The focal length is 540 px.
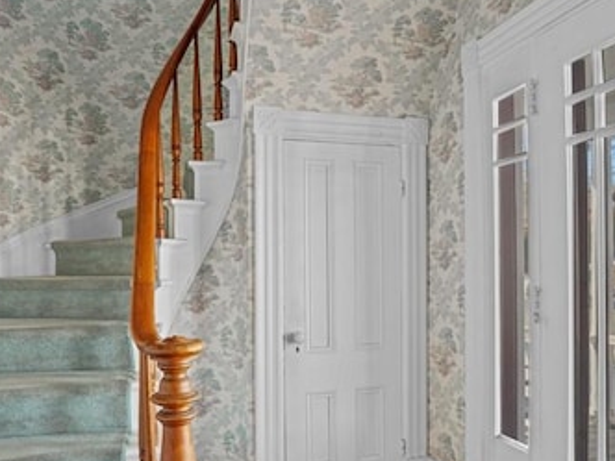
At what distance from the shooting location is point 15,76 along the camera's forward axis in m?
3.08

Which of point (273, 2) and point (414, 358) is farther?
point (414, 358)

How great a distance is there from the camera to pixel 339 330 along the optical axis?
2.75 metres

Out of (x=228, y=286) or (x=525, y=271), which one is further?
(x=228, y=286)

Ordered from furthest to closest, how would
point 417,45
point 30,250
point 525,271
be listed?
point 30,250 > point 417,45 > point 525,271

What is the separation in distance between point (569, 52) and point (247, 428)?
7.12 ft

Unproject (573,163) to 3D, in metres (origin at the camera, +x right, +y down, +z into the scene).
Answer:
(0.94, -0.23, 1.85)

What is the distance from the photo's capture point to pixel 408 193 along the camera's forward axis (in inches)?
112

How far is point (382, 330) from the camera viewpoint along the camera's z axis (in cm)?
280

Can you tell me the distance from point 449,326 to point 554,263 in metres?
0.83

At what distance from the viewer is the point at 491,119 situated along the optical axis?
232cm

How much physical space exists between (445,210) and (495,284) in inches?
20.4

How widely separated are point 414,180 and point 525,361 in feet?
3.67

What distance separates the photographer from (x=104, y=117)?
349 centimetres

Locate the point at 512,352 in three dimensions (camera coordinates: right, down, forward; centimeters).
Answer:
(88, 52, 222)

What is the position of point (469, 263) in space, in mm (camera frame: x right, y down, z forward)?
(747, 154, 2414)

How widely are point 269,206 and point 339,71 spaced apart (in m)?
0.73

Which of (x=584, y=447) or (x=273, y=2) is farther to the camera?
(x=273, y=2)

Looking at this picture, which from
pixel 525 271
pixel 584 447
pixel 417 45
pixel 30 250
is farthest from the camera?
pixel 30 250

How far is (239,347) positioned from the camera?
2782 mm

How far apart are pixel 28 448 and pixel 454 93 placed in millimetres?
2285

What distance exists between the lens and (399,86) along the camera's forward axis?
2730 mm

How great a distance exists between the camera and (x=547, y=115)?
195 cm
